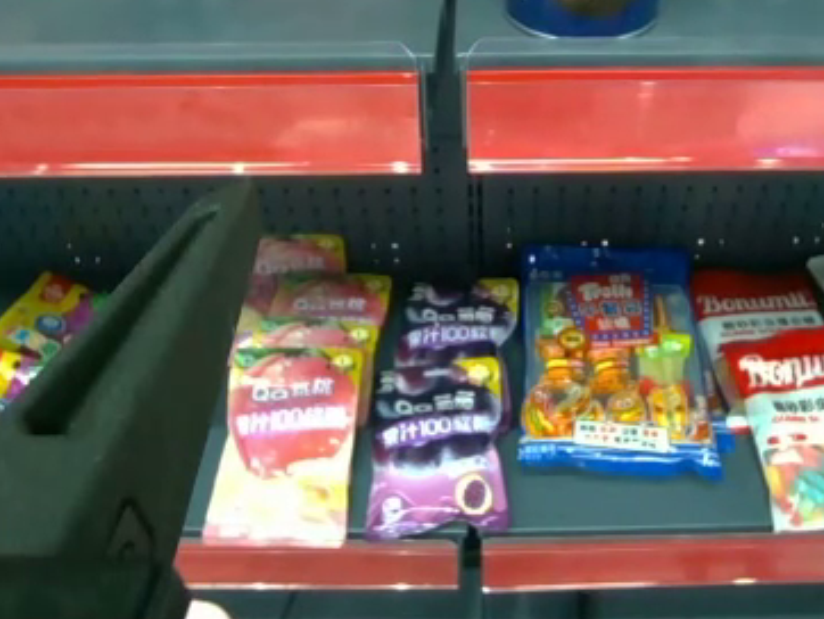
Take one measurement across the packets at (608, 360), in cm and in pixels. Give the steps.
Physical span ≈ 15.1 cm
Opposite edges: (527, 358), (699, 363)
Span in the image = √((699 − 527)² + (363 − 358)²) = 172 px
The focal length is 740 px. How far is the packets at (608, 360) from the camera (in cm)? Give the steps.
Distance from the camera = focal length × physical span / span in the image = 740 × 15.1 / 172 = 65.0 cm
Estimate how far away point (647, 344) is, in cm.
65.3
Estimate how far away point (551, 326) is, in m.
0.66
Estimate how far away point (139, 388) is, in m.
0.08
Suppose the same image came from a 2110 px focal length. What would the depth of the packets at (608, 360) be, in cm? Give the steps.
Distance from the camera = focal length × physical span / span in the image = 2110 × 15.1 / 172 = 185.2 cm
